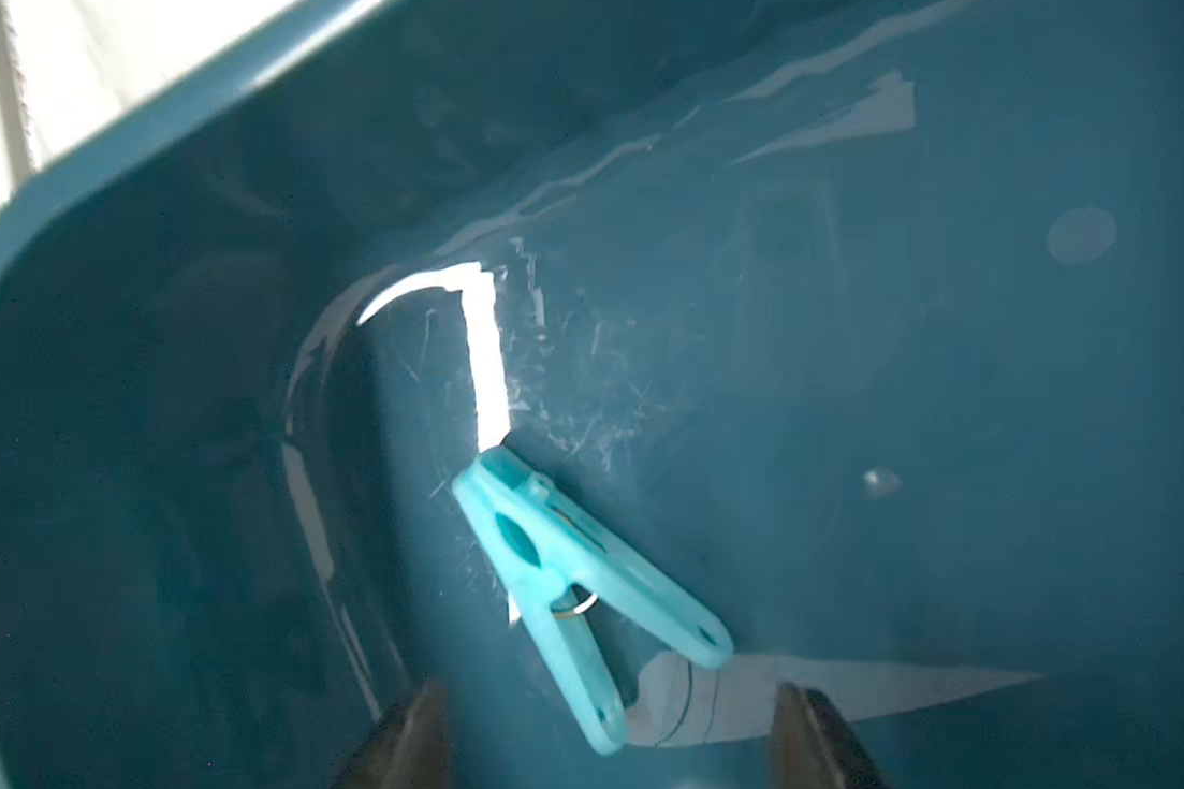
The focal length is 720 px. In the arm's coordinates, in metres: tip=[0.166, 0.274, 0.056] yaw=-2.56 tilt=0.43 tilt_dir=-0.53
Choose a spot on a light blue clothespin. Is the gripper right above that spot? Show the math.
Light blue clothespin: pixel (546, 545)
Spot straight below the gripper: (656, 604)
Offset right in the image ~ -0.020 m
Offset up in the image ~ 0.010 m
Image right, in the arm's axes = (cos(yaw), sin(yaw)) = (cos(-2.56), sin(-2.56)) = (-0.836, -0.549)
Image up, in the arm's axes = (-sin(yaw), cos(yaw)) = (0.549, -0.836)
Move = offset right * image right + offset up * image up = -0.020 * (-0.836, -0.549) + 0.010 * (0.549, -0.836) = (0.022, 0.003) m
Goal = tip + move = (0.166, 0.274) + (0.022, 0.003) = (0.188, 0.277) m
Length of the move = sqrt(0.022**2 + 0.003**2) = 0.022 m
Lined up (within 0.02 m)? 0.022 >= 0.02, so no
